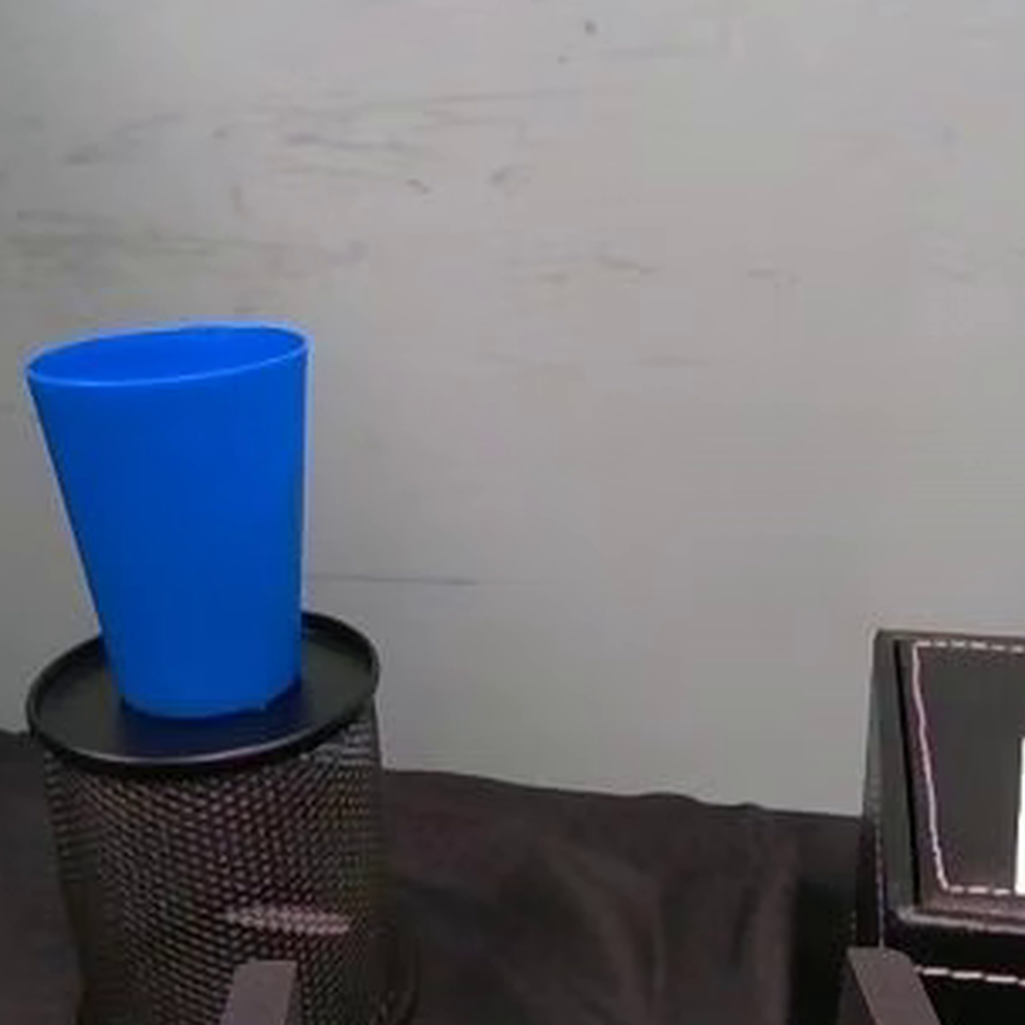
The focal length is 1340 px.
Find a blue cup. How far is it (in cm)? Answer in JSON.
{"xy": [174, 424], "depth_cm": 27.2}
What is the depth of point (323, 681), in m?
0.319
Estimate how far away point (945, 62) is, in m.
0.616
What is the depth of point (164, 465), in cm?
27.6
